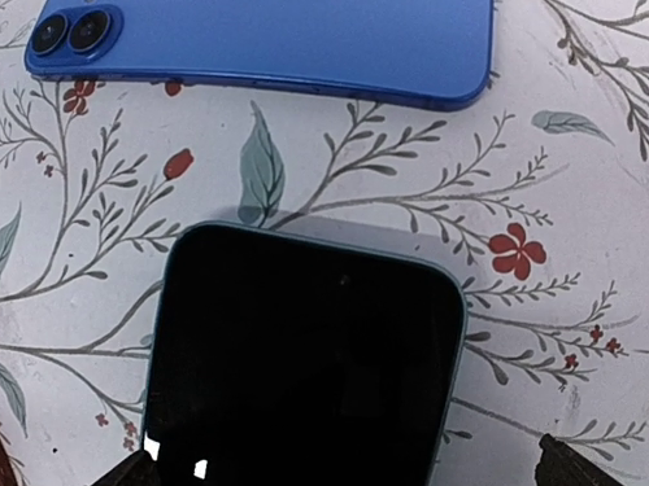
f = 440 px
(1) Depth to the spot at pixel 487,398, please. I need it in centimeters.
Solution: Around 9.9 centimeters
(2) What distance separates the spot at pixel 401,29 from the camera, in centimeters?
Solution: Around 10.5 centimeters
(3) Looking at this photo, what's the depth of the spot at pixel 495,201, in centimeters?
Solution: Around 10.4 centimeters
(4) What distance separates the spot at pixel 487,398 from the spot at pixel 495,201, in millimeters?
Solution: Around 49 millimeters
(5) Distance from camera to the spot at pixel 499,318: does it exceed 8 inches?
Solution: No
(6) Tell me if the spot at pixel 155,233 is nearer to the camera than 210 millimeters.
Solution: Yes
